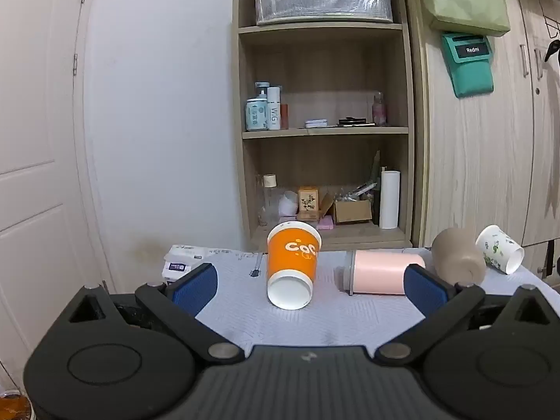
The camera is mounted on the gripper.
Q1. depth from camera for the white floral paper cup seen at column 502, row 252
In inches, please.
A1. 15.7

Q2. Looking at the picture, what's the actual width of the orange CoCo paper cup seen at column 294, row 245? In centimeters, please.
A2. 6.6

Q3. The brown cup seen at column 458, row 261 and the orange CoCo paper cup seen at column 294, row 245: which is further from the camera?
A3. orange CoCo paper cup

